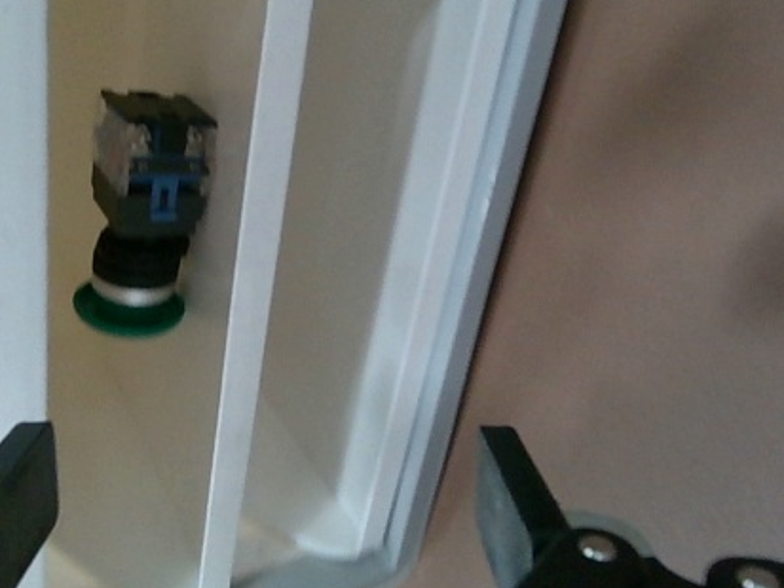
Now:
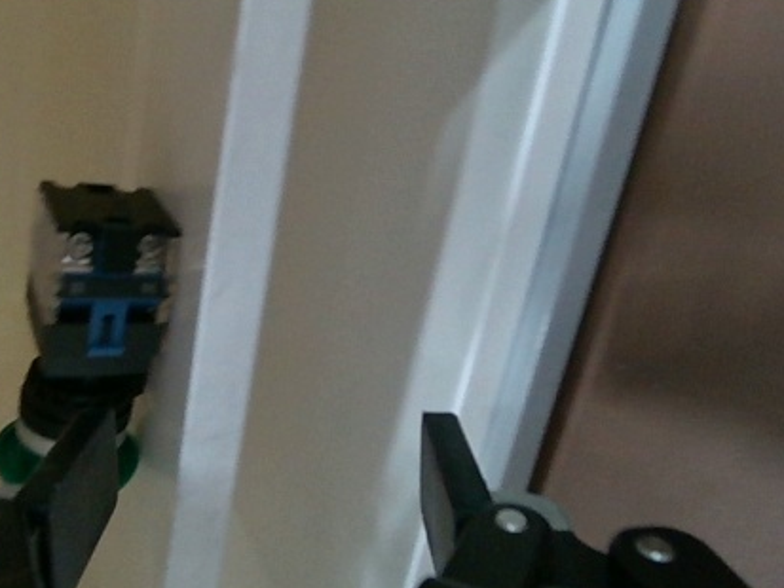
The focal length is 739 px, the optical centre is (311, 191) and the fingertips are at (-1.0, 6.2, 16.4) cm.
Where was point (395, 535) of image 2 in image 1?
[378, 381]
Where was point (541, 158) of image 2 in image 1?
[487, 56]
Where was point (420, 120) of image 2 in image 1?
[395, 32]
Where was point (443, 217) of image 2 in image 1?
[414, 108]
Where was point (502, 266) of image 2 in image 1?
[457, 145]
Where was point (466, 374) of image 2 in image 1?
[432, 235]
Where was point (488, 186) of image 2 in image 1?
[448, 81]
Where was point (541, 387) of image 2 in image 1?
[488, 244]
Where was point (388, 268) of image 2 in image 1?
[372, 153]
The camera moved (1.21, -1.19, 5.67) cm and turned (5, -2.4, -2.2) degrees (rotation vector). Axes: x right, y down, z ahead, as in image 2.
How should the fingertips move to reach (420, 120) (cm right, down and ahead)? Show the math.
In image 1: (395, 32)
Lens distortion: small, but there's too little parallax to triangulate reliably
Depth ≈ 19.2 cm
Right of the camera = (x - centre x) · depth / focal length = (420 - 311) · 19.2 / 739 = 2.8 cm
Down from the camera = (y - centre y) · depth / focal length = (120 - 191) · 19.2 / 739 = -1.8 cm
Offset = (right, down, depth) - fingertips = (2.8, -1.8, 19.2) - (-1.0, 6.2, 16.4) = (3.8, -8.0, 2.8) cm
Between the fingers? no
